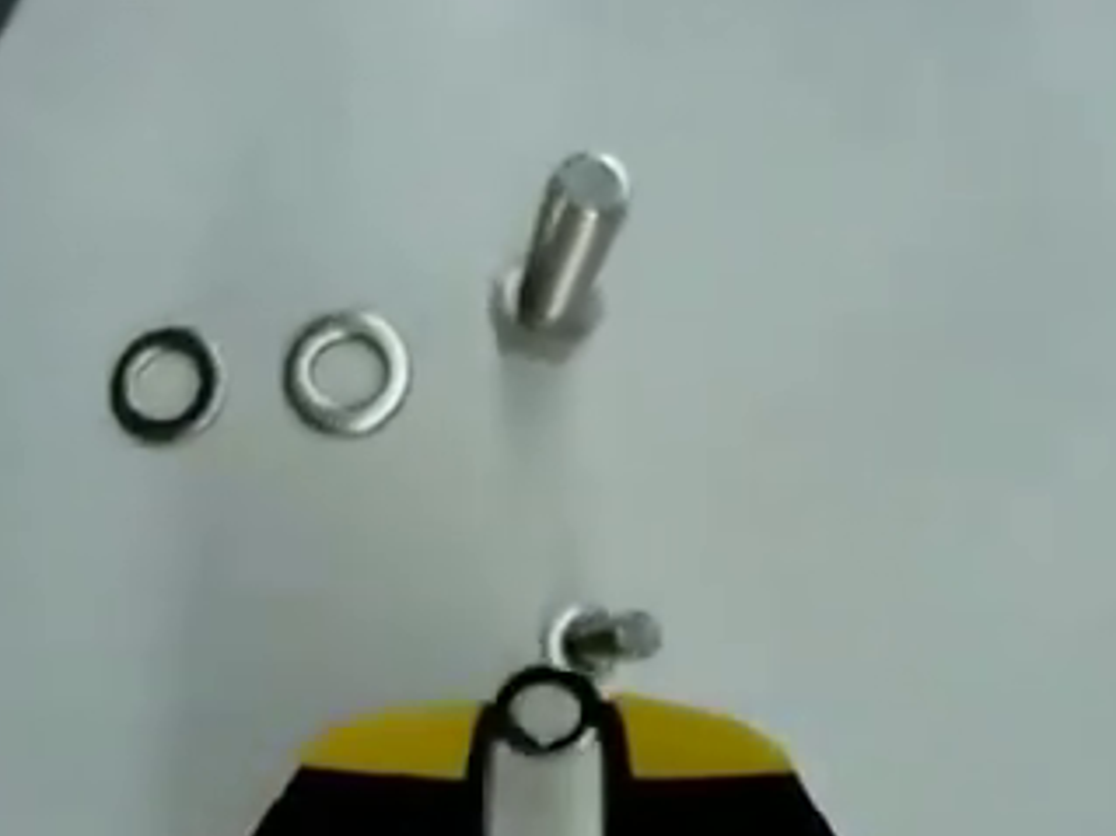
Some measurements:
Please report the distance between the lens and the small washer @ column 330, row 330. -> 8.3 inches.
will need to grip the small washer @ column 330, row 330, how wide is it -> 1.4 inches.
